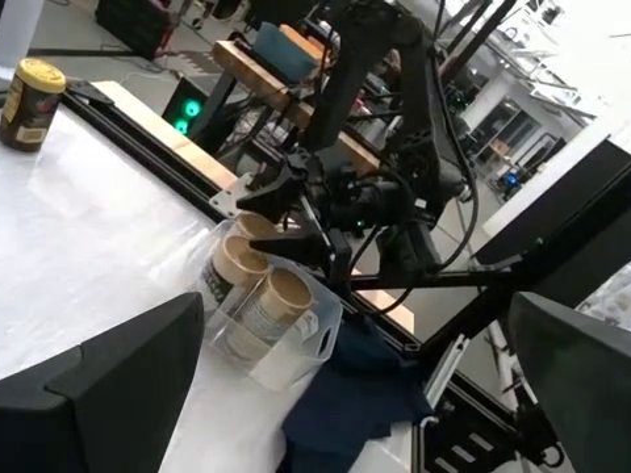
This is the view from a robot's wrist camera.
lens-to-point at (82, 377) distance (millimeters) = 63
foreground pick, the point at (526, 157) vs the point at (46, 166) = point at (46, 166)
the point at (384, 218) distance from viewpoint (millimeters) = 489
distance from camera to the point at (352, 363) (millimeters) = 598
